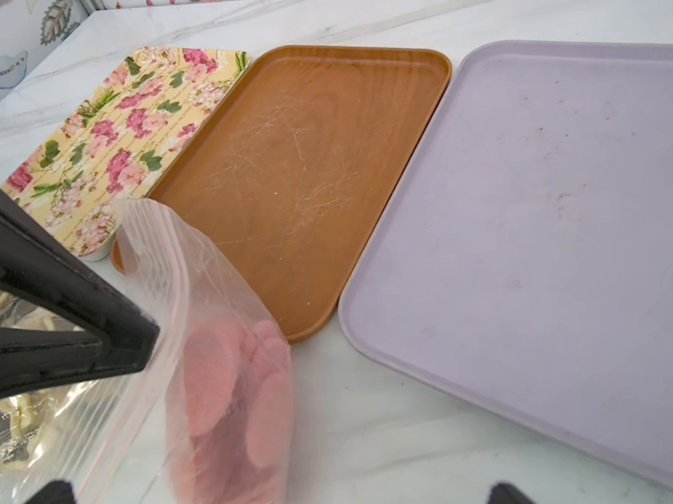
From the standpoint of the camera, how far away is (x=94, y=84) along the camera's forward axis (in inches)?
22.36

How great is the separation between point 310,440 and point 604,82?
13.47 inches

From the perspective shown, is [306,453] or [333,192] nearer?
[306,453]

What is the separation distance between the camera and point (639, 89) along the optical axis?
36.1 cm

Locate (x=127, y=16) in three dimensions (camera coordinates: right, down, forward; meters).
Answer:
(-0.344, -0.358, 0.671)

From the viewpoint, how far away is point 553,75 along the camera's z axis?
1.272ft

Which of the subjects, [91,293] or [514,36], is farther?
[514,36]

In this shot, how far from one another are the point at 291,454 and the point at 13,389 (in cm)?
17.1

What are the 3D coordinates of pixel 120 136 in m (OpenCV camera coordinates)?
(-0.256, -0.126, 0.475)

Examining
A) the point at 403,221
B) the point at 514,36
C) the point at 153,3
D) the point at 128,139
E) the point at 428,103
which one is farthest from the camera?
the point at 153,3

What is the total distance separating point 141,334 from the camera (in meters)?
0.123

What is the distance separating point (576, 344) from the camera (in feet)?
0.843

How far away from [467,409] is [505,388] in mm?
23

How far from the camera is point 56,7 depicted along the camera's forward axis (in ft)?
2.351

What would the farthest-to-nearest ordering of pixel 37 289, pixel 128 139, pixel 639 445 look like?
pixel 128 139, pixel 639 445, pixel 37 289

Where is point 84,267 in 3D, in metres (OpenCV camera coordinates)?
(-0.072, 0.004, 0.113)

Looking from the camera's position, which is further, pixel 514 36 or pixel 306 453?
pixel 514 36

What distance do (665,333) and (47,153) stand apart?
0.598m

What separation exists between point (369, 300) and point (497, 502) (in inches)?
7.90

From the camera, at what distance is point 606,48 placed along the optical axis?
38.6 cm

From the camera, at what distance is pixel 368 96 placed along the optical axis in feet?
1.389

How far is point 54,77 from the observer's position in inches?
23.99

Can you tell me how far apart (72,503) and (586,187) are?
1.102 feet
